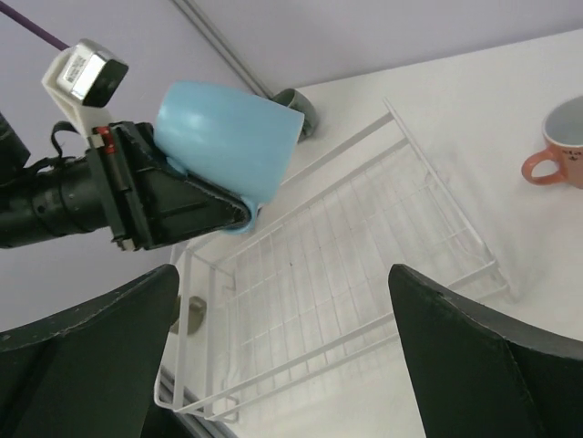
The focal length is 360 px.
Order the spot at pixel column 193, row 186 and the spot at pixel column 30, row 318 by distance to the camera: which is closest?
The spot at pixel column 193, row 186.
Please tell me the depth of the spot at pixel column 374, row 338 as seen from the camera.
About 44.1 cm.
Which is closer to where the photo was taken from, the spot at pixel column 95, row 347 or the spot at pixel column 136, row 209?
The spot at pixel column 95, row 347.
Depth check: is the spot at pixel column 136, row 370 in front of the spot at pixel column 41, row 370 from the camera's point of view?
No.
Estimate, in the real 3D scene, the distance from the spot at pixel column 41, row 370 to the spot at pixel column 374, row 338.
About 41.9 cm.
